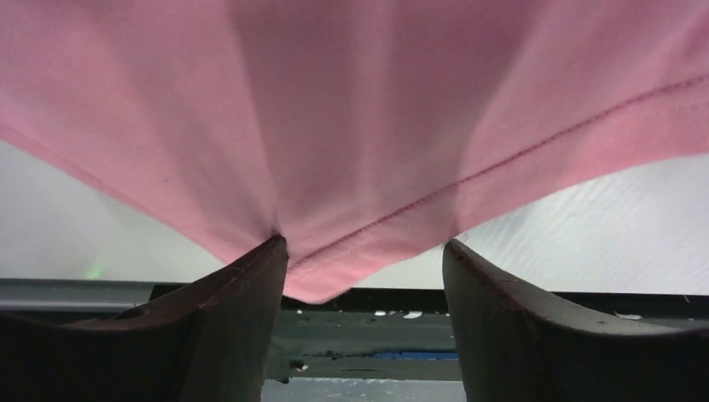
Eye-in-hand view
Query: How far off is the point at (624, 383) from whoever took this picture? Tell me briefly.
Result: Maybe 49 millimetres.
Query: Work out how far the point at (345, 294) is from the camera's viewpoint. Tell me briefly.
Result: 191 millimetres or so.
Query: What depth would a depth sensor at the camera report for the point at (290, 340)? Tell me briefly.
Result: 227 millimetres.
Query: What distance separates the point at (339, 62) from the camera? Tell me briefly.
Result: 89 millimetres.
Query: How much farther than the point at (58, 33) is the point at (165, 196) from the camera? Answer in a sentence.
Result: I'd say 44 millimetres.
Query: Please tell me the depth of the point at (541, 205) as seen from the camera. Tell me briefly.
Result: 131 millimetres, roughly.
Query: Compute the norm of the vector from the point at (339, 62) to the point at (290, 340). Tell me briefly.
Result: Best guess: 188 millimetres.
